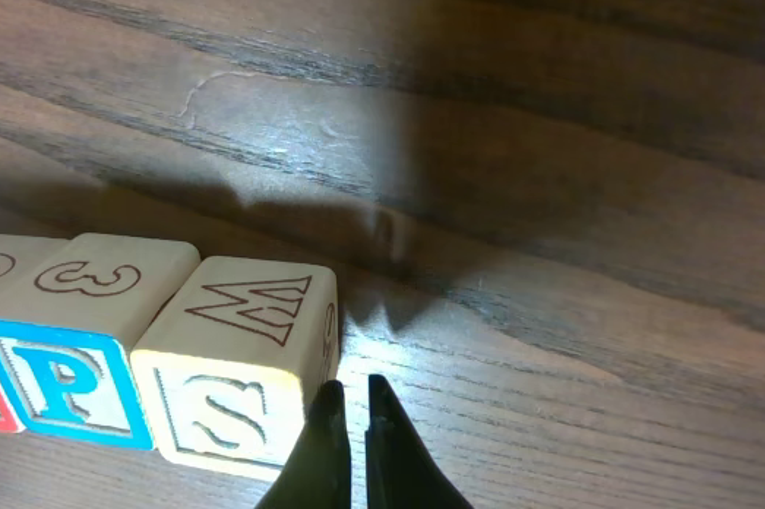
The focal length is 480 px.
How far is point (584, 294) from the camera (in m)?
0.091
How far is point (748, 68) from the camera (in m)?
0.068
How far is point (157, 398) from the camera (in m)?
0.085
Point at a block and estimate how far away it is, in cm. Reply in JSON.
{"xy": [237, 348], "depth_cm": 8.0}
